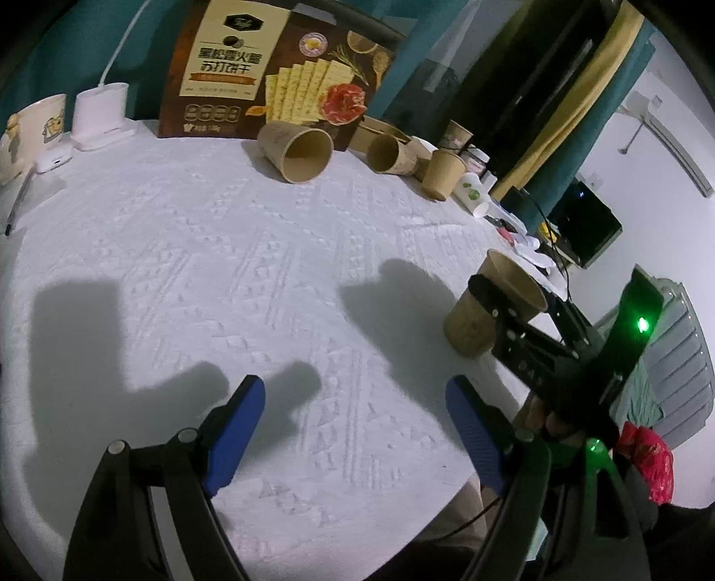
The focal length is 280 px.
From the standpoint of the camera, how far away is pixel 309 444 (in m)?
0.141

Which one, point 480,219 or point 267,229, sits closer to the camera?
point 267,229

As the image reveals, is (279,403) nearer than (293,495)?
No

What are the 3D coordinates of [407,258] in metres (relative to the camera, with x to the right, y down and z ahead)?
(0.061, -0.052, 0.305)

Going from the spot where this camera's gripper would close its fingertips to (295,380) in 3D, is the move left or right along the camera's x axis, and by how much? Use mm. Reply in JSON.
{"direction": "left", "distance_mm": 36}

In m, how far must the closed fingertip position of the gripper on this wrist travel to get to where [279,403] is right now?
0.052

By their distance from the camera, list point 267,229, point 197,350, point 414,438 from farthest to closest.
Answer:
point 267,229
point 414,438
point 197,350

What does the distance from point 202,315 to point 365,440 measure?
131mm

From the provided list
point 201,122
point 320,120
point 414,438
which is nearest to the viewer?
point 414,438

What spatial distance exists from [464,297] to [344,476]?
177 mm

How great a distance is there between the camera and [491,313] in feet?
0.632

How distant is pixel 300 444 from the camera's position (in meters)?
0.139

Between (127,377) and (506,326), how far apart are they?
24.0cm

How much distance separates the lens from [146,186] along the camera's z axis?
19.8 centimetres

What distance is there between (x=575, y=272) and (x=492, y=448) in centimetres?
201.9

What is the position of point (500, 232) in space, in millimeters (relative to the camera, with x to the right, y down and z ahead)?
(334, -166, 549)

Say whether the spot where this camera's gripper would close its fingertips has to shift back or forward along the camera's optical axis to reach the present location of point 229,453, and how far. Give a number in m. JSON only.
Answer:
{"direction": "back", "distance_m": 0.055}

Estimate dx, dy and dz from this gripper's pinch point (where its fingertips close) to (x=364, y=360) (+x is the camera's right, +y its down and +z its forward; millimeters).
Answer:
(8, 6, 65)

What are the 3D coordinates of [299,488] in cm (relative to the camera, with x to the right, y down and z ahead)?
(-2.9, 9.9, 12.2)

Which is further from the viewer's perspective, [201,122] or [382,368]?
[201,122]

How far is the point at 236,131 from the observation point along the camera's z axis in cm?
32.1

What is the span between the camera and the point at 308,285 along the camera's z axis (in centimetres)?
21.6

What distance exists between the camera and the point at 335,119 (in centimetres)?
38.5

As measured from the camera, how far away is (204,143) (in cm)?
29.0

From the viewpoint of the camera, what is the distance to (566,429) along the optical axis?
136 millimetres

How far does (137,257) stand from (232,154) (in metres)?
0.216

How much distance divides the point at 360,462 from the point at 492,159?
1322 mm
